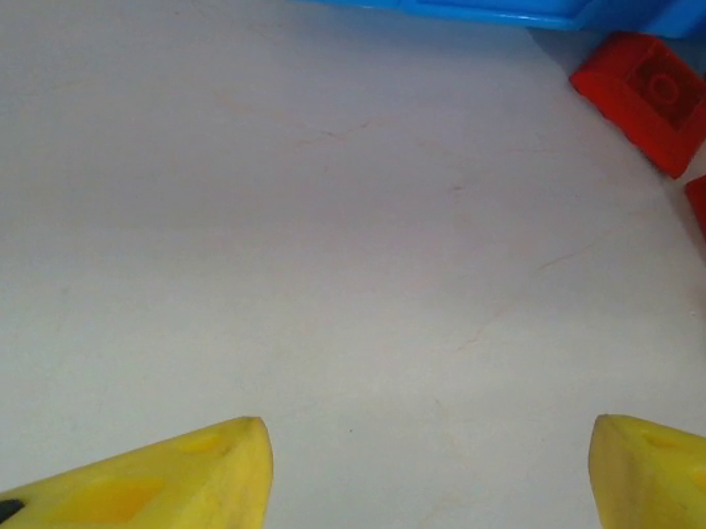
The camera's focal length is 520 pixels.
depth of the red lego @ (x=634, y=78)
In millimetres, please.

roughly 212 millimetres

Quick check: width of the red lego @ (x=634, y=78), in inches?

roughly 1.4 inches

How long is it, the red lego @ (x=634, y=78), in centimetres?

roughly 5.8 centimetres

